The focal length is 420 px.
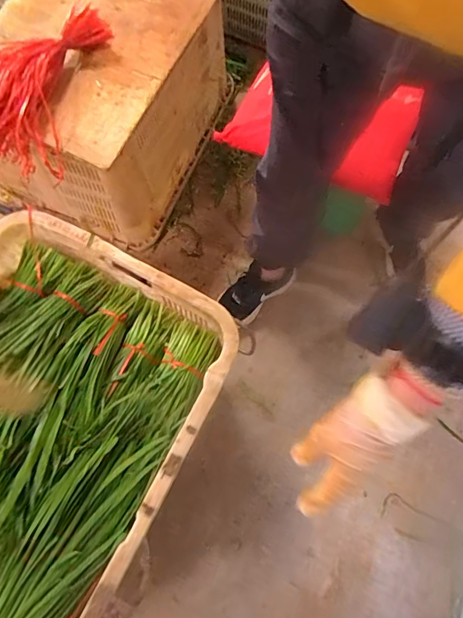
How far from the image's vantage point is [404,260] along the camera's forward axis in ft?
3.325

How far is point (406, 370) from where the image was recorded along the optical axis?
33.1cm

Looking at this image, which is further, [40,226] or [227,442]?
[227,442]

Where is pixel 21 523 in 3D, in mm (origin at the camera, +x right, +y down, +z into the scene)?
(-295, 300, 596)

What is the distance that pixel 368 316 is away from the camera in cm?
101.2

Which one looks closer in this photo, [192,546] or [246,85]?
[192,546]

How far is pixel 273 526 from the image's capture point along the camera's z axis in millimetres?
885

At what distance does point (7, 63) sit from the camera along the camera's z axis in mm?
744

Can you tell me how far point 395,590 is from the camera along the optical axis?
84.8 centimetres

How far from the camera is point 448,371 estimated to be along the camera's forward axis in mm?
314

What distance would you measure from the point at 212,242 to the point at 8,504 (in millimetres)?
728

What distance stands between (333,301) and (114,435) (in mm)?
636

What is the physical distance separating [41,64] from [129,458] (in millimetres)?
722

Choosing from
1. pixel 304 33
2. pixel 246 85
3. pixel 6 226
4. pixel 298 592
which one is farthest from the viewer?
pixel 246 85

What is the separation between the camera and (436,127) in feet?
3.059

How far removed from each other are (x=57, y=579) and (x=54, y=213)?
80.8 centimetres

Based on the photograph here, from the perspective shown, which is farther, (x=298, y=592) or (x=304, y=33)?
(x=298, y=592)

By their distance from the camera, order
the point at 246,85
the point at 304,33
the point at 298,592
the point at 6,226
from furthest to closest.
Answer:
the point at 246,85
the point at 298,592
the point at 6,226
the point at 304,33

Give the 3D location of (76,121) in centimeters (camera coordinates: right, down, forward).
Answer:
(-29.1, -35.4, 77.4)

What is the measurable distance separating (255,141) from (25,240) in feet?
1.604

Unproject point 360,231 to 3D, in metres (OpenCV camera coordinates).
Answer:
(0.329, -0.200, 1.054)

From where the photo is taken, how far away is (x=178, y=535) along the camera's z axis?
2.807 ft

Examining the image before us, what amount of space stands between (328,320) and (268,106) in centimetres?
50.7
